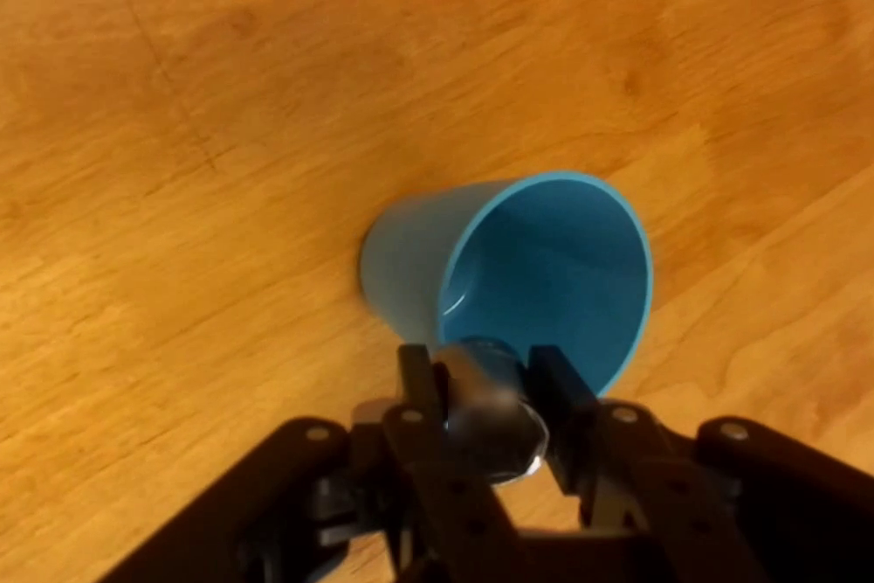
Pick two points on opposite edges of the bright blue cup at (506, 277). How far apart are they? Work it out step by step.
True size ≈ 9.8 cm
Opposite edges: (359, 265), (652, 289)
Apparent size = √((652 − 359)² + (289 − 265)²) = 294 px
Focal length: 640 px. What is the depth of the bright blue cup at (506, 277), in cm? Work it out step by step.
Depth = focal length × true size ÷ apparent size = 640 × 9.8 ÷ 294 = 21.3 cm
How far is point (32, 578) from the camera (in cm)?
22.2
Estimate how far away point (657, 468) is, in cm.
10.2
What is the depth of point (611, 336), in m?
0.204
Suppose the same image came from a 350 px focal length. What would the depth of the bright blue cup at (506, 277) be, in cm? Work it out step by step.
Depth = focal length × true size ÷ apparent size = 350 × 9.8 ÷ 294 = 11.7 cm
